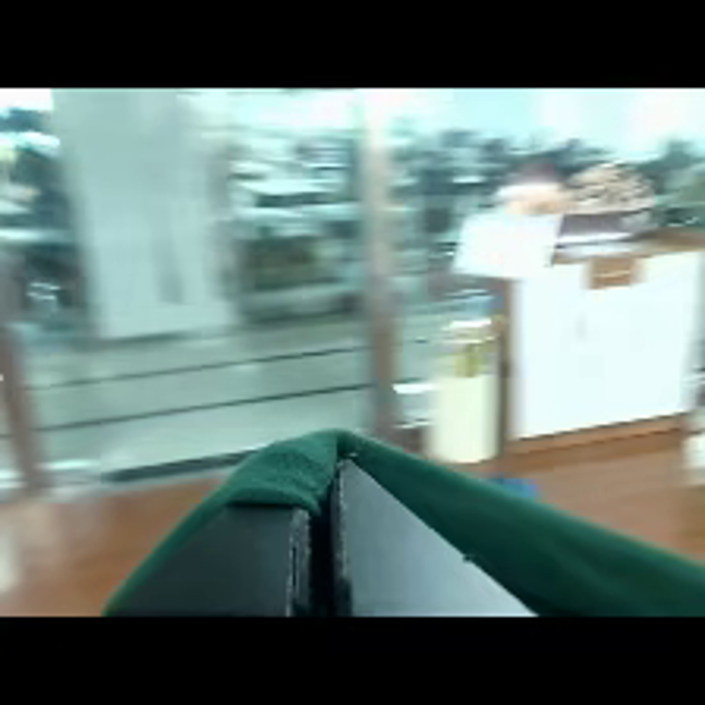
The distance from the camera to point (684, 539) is 51.2 in.
